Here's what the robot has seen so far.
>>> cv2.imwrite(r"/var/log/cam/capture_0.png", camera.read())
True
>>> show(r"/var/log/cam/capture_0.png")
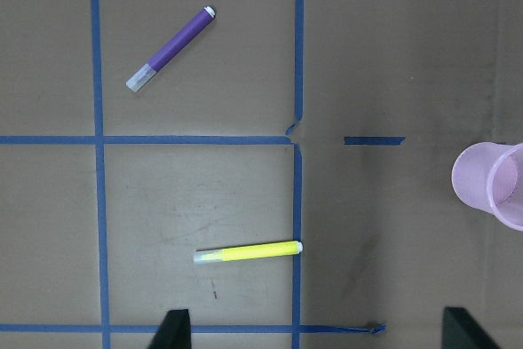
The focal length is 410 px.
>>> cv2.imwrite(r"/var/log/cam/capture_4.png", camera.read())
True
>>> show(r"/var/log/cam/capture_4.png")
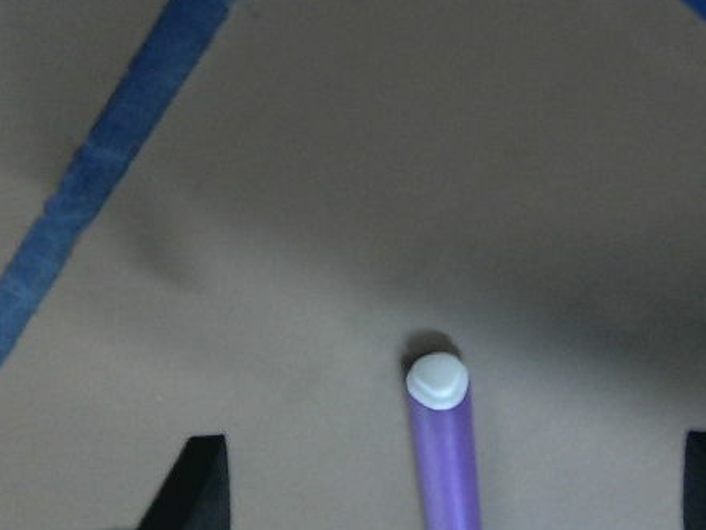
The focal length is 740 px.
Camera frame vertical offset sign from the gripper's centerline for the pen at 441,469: down
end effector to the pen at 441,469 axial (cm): 3.2
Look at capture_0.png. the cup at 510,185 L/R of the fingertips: right
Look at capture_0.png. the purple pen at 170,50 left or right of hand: left
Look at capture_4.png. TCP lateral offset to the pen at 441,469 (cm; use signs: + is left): 0.2
